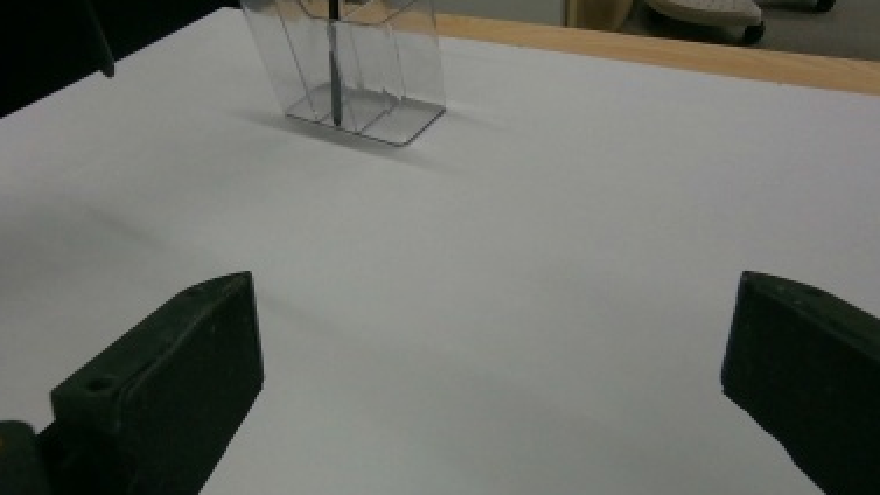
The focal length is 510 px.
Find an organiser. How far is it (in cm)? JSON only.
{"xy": [353, 68], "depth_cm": 32.6}
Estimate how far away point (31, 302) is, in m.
0.292
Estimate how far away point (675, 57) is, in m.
0.438
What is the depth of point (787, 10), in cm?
174.9
